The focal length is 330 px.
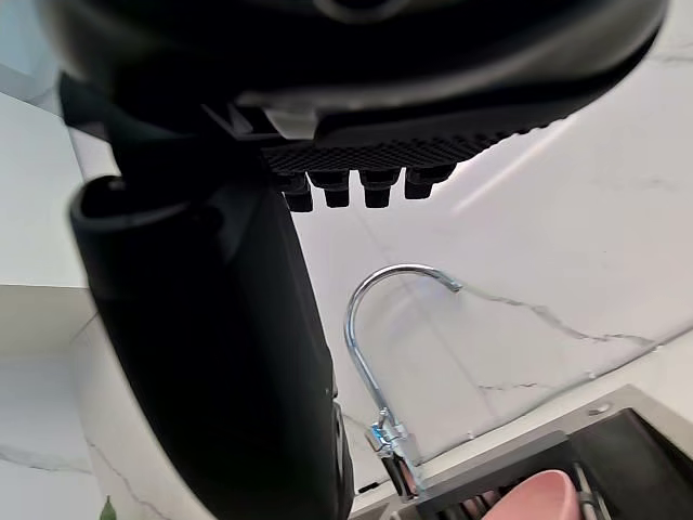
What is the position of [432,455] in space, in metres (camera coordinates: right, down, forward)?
(0.136, 0.327, 0.569)

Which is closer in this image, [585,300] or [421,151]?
[421,151]

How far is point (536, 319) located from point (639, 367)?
143mm

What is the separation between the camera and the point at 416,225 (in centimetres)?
63.0

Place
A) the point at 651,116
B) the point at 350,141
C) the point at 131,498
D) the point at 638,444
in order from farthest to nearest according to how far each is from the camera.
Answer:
1. the point at 131,498
2. the point at 651,116
3. the point at 638,444
4. the point at 350,141

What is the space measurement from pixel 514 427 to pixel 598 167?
1.431ft

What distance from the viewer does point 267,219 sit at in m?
0.055

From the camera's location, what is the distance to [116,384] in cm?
92.9

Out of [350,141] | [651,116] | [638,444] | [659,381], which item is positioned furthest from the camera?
[651,116]

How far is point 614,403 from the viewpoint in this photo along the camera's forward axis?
0.391 meters

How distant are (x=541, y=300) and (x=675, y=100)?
367mm

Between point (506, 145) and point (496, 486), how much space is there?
20.57 inches

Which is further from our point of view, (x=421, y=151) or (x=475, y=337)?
(x=475, y=337)

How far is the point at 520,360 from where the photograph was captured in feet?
1.749

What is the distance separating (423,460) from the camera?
0.572 m

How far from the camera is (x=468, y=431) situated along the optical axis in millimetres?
551

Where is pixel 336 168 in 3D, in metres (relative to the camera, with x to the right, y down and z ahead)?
(-0.004, -0.023, 0.076)

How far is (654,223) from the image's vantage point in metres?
0.484

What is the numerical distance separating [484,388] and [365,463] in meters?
0.263

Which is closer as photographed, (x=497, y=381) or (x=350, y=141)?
(x=350, y=141)

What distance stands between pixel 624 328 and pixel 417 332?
1.010 ft

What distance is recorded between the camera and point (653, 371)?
17.27 inches

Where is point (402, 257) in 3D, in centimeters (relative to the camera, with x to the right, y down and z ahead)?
(9.4, -1.7, 63.3)
